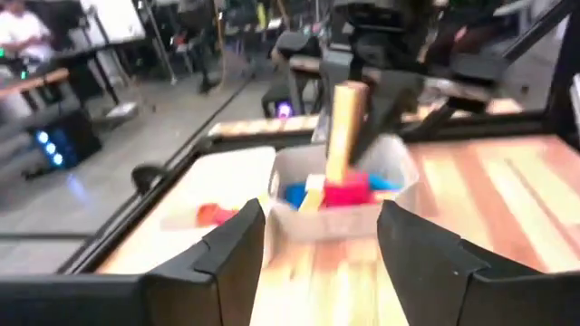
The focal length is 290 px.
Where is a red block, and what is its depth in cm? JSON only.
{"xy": [349, 194], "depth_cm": 40.9}
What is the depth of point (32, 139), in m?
3.19
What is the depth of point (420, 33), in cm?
21.9
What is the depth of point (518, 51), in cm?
47.4
